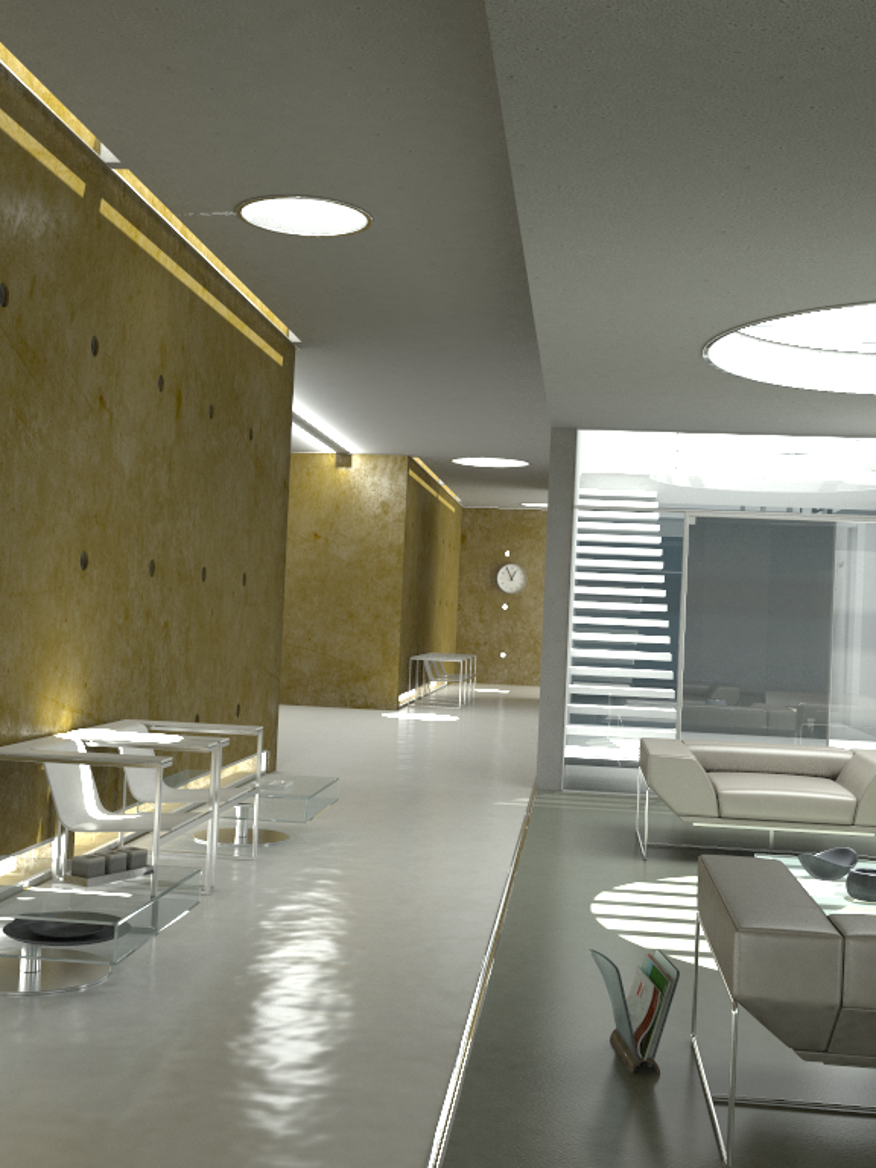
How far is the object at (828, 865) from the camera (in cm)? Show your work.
Endpoints: (802, 865), (858, 856)
Real span ≈ 24.4 cm
Apparent span = √((858 - 802)² + (865 - 856)²) = 57 px
Focal length ≈ 1350 px
Depth = focal length × real span / apparent span = 1350 × 24.4 / 57 = 577.9 cm
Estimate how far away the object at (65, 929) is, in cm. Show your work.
Endpoints: (30, 930), (112, 933)
Real span ≈ 26.5 cm
Apparent span = √((112 - 30)² + (933 - 930)²) = 82 px
Depth = focal length × real span / apparent span = 1350 × 26.5 / 82 = 436.3 cm
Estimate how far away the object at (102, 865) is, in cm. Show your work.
Endpoints: (66, 872), (148, 859)
Real span ≈ 28.9 cm
Apparent span = √((148 - 66)² + (872 - 859)²) = 83 px
Depth = focal length × real span / apparent span = 1350 × 28.9 / 83 = 470.1 cm
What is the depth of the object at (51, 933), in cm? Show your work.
Endpoints: (3, 930), (114, 935)
Real span ≈ 35.7 cm
Apparent span = √((114 - 3)² + (935 - 930)²) = 111 px
Depth = focal length × real span / apparent span = 1350 × 35.7 / 111 = 434.2 cm
